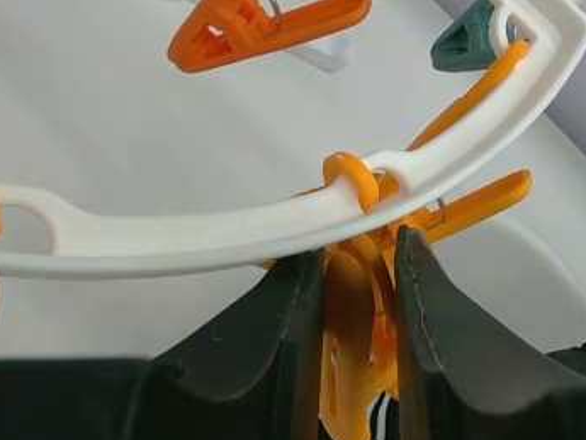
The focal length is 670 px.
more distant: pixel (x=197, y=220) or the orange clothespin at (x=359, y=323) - the orange clothespin at (x=359, y=323)
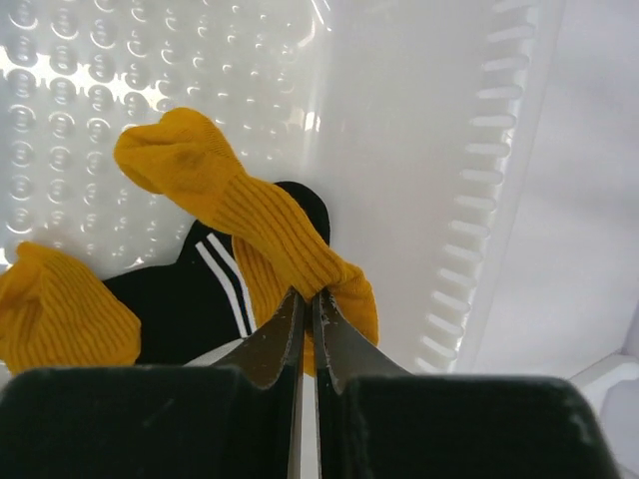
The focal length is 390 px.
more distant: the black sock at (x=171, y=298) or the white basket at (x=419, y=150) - the black sock
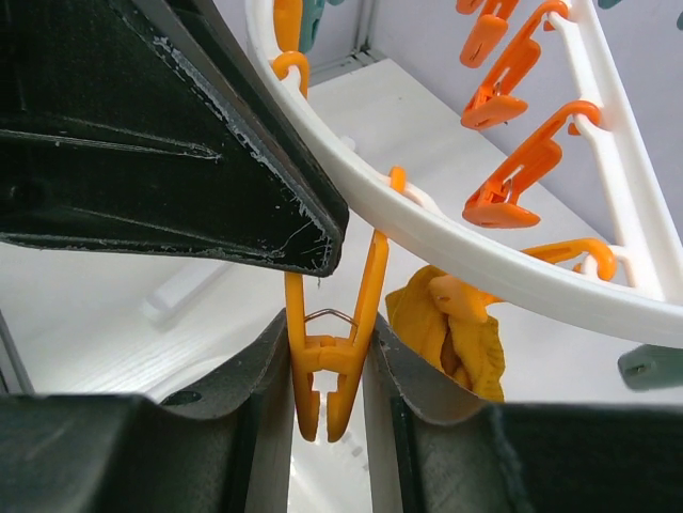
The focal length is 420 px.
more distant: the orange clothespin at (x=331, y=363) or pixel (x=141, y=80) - the orange clothespin at (x=331, y=363)
